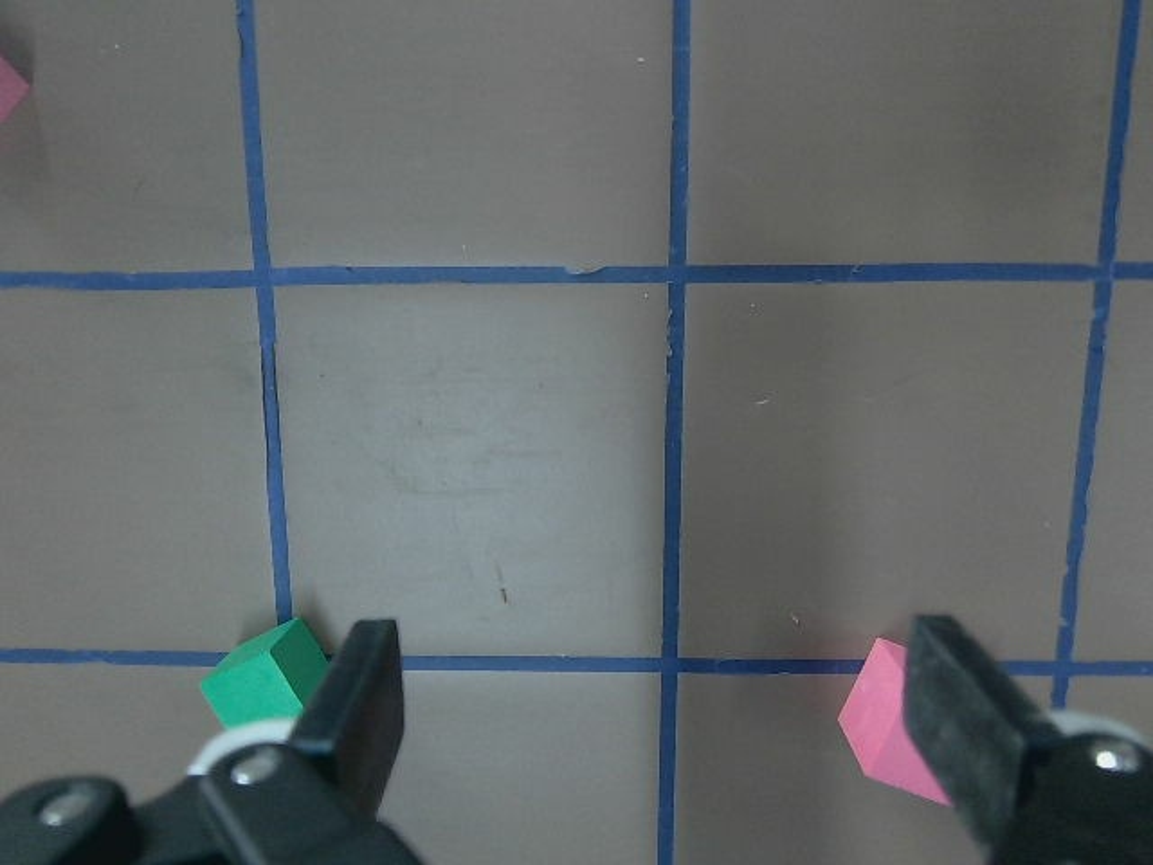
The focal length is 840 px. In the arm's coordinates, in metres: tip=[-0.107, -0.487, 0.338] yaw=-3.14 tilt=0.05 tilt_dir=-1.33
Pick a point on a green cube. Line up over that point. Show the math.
Green cube: pixel (265, 680)
Where the gripper would land: (632, 407)
Gap right in the image ≈ -0.209 m
Gap up in the image ≈ -0.148 m
Image right, in the arm's axes = (cos(yaw), sin(yaw)) = (cos(-3.14), sin(-3.14)) = (-1.000, -0.002)
Image up, in the arm's axes = (-sin(yaw), cos(yaw)) = (0.002, -1.000)
Move = gap right × image right + gap up × image up = -0.209 × (-1.000, -0.002) + (-0.148) × (0.002, -1.000) = (0.209, 0.148) m
Goal = tip + move = (-0.107, -0.487) + (0.209, 0.148) = (0.102, -0.339) m
Distance to move = √(0.209² + 0.148²) = 0.256 m
Lined up already (within 0.02 m)? 0.256 ≥ 0.02, so no
